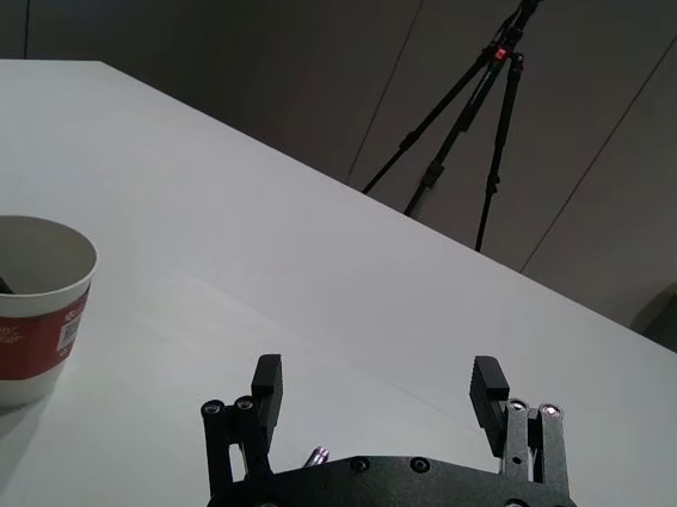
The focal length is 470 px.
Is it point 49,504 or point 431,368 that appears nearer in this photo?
point 49,504

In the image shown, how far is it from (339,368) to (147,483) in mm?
199

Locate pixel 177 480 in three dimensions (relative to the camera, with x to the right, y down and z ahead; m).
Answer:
(-0.116, 0.163, 0.341)

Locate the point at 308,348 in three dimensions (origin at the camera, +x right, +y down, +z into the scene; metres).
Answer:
(-0.030, 0.096, 0.473)

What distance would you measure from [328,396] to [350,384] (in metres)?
0.028

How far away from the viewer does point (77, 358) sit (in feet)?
1.246

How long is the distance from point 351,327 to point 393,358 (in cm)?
5.6

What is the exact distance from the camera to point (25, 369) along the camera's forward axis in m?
0.298

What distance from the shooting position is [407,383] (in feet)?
1.596

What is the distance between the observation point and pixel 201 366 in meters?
0.414

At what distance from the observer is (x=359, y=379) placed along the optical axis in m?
0.470

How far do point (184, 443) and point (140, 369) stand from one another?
75mm

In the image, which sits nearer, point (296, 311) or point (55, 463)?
point (55, 463)

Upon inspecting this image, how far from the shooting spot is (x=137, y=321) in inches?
16.80

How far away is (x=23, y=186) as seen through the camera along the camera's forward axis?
19.57 inches

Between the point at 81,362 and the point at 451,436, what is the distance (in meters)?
0.339

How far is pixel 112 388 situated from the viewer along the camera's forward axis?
1.225 ft

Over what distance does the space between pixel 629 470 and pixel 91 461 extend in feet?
1.729

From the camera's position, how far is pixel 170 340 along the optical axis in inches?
16.66

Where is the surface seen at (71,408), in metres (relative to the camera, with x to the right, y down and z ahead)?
(-0.197, 0.114, 0.350)
